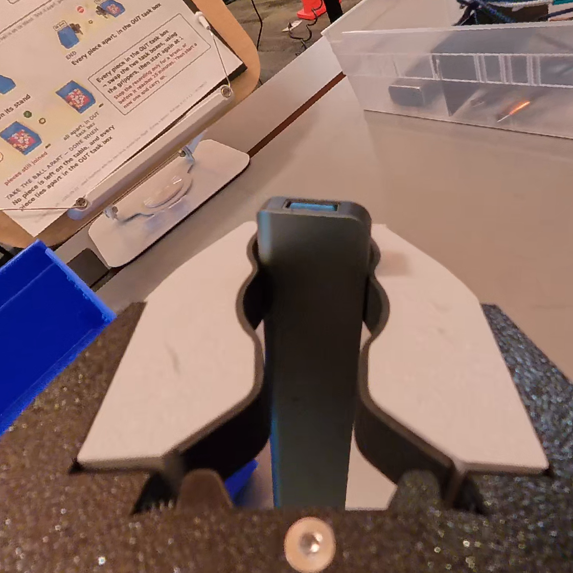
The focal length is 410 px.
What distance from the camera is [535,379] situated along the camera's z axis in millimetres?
73

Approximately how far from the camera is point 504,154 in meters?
0.35

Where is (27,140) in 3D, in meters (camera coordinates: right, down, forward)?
(-0.236, -0.137, 0.392)

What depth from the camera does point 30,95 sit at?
1.286 ft

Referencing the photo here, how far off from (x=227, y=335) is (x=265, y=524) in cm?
3.9

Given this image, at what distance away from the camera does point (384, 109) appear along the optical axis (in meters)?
0.47

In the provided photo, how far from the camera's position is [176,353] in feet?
0.27

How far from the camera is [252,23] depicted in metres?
3.81

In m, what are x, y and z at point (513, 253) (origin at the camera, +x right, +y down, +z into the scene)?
(0.164, -0.025, 0.282)

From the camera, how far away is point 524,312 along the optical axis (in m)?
0.25

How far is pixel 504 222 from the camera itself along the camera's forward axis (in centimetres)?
30.3

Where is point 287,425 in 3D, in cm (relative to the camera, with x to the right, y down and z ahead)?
(0.1, 4.1, 12.6)

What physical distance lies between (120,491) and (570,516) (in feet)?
0.20

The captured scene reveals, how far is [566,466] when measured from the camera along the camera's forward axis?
60 mm
